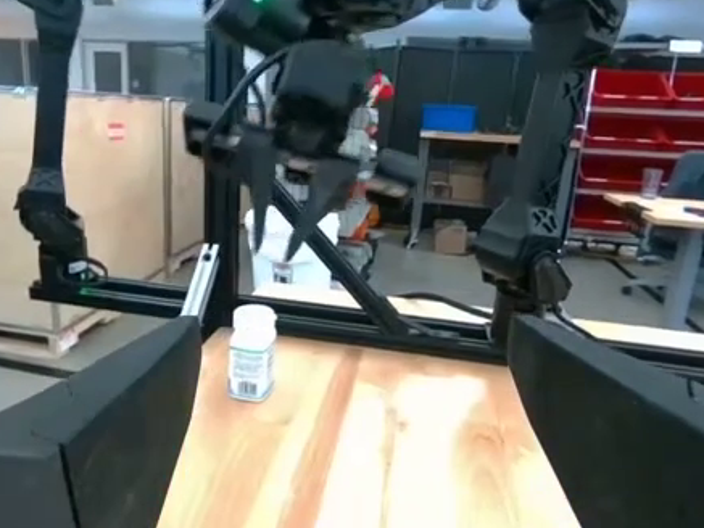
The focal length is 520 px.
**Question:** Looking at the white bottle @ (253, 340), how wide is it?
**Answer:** 4.1cm.

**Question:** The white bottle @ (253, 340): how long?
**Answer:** 9.0cm.

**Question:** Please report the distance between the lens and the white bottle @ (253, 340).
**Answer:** 48.4cm.

